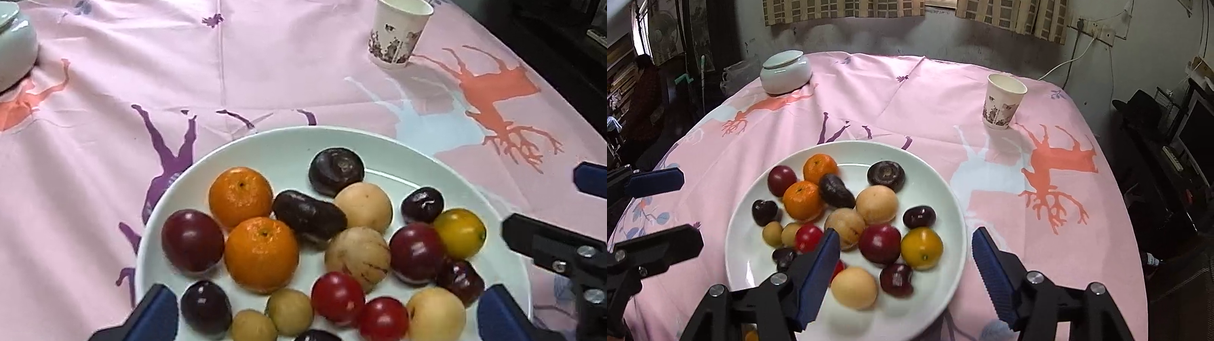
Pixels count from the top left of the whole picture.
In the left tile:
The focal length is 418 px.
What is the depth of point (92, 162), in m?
0.320
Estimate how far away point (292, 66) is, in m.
0.472
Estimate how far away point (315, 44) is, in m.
0.511
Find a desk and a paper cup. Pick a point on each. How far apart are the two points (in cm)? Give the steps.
Desk: at (259, 49), depth ≈ 48.6 cm
Paper cup: at (399, 28), depth ≈ 45.7 cm
Gap in the image plane ≈ 16.7 cm
Depth gap = 48.6 - 45.7 = 2.9 cm
Distance = √(gap in the image plane² + depth gap²) = √(16.7² + 2.9²) = 16.9 cm
